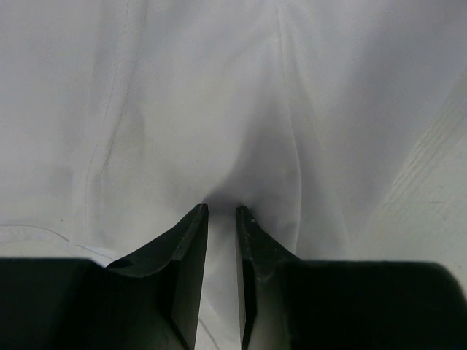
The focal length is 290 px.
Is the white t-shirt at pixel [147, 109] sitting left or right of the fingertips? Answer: Left
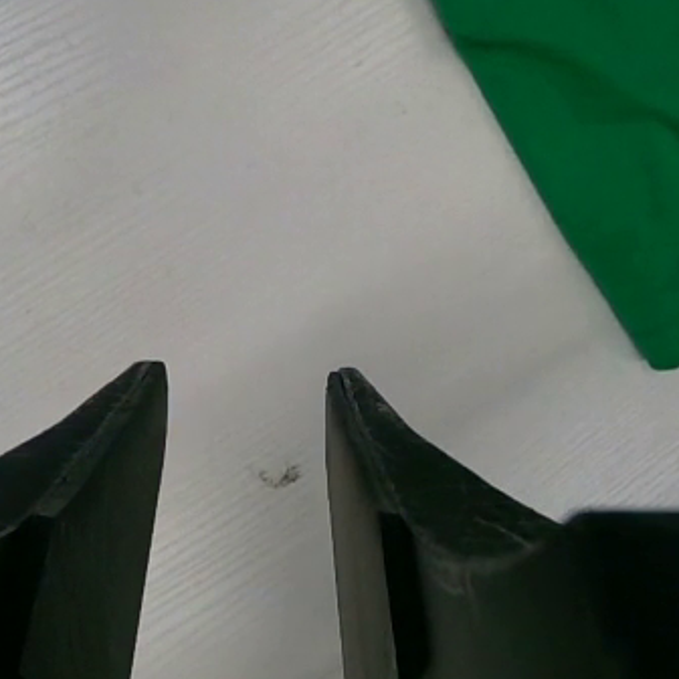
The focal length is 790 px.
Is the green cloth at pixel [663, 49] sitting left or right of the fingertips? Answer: Right
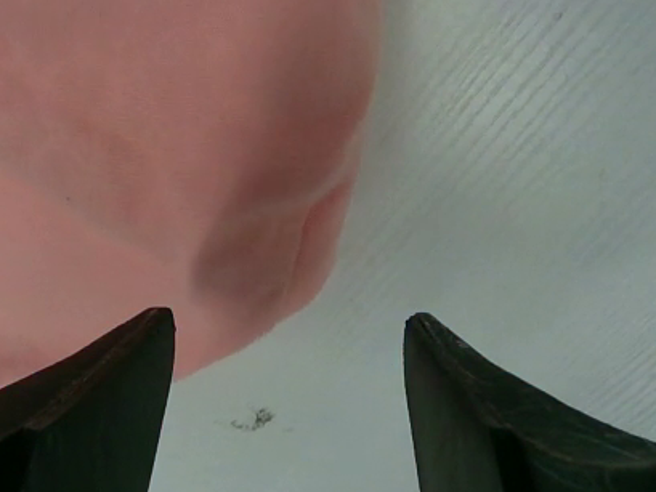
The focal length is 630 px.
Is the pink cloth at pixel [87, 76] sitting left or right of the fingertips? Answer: Left
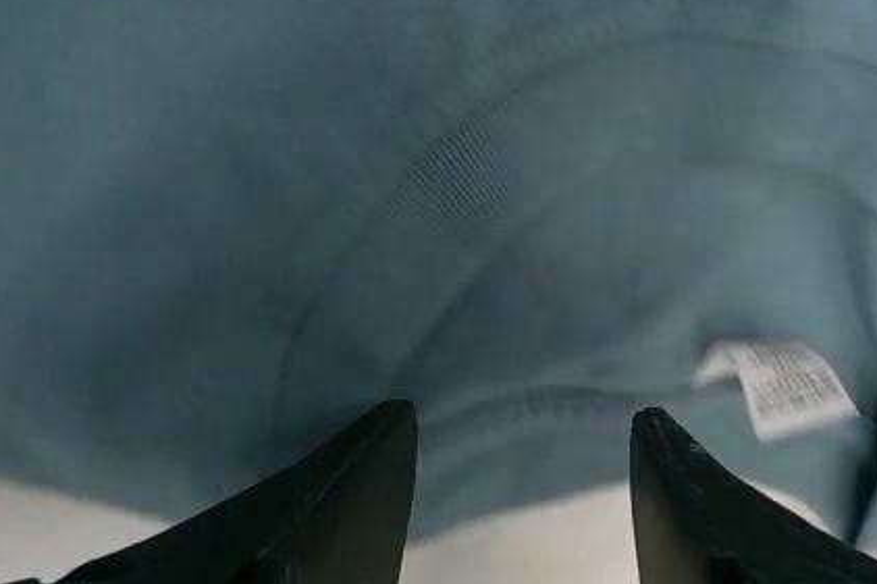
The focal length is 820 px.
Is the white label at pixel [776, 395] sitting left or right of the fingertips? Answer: Right
